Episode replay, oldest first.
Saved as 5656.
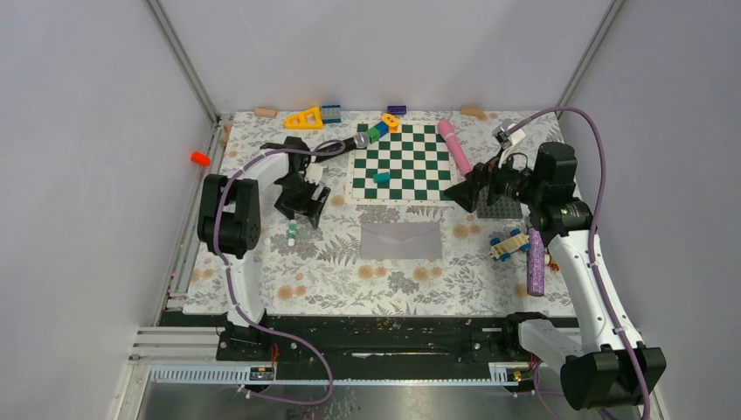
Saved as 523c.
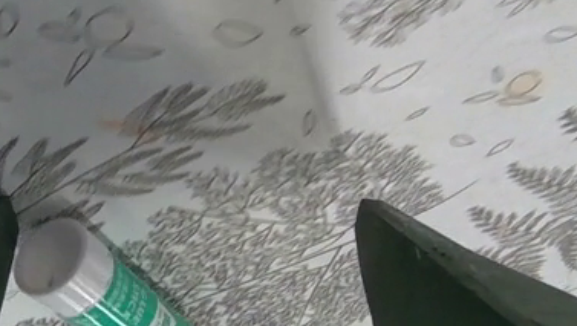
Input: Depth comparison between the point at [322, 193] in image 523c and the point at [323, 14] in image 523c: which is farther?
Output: point at [322, 193] in image 523c
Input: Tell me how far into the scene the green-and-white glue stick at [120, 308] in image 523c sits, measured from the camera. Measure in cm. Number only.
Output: 15.6
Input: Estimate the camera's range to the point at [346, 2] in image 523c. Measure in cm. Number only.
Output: 12.5
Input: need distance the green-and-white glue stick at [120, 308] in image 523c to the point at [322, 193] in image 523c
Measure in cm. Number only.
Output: 5.7
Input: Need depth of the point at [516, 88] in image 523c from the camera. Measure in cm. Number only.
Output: 15.7
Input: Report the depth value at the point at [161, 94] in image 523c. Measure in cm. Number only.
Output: 12.9
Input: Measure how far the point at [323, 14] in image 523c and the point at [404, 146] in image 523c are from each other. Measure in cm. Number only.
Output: 4.9
